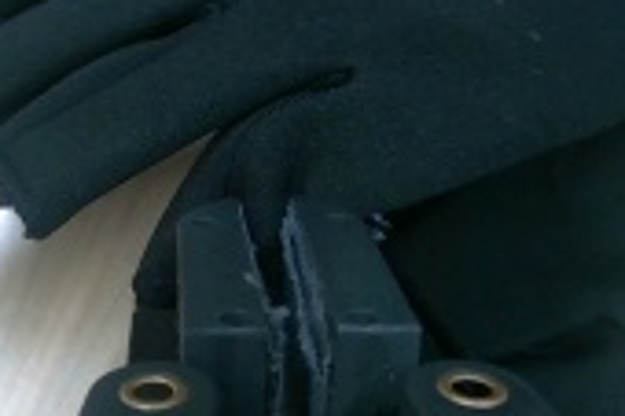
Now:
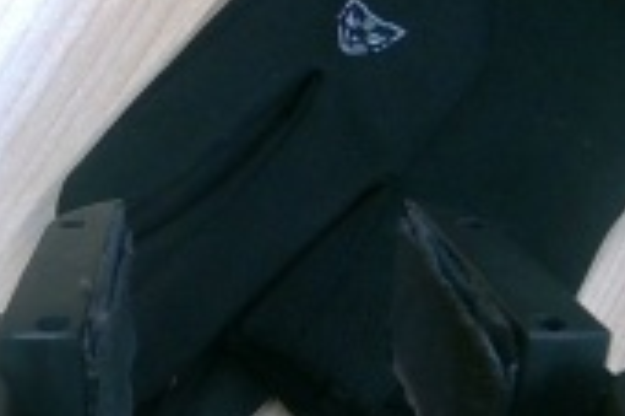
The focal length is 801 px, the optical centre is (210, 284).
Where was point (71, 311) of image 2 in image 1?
on the gripper
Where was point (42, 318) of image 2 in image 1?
on the gripper
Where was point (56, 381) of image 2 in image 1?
on the gripper
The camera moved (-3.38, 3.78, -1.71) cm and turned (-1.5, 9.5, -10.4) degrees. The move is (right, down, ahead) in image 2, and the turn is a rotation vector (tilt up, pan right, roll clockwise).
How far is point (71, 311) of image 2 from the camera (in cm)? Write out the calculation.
In image 1: it moves with the camera, so can't triangulate
Depth by eye ~ 8.2 cm
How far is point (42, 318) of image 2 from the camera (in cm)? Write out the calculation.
In image 1: it moves with the camera, so can't triangulate
Depth by eye ~ 8.0 cm
